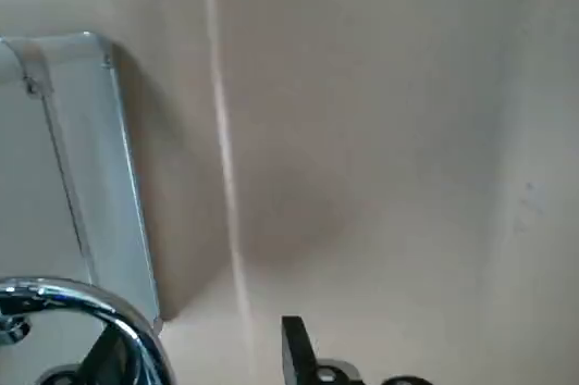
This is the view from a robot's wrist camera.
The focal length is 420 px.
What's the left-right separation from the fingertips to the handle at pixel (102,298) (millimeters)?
34 mm left, approximately.

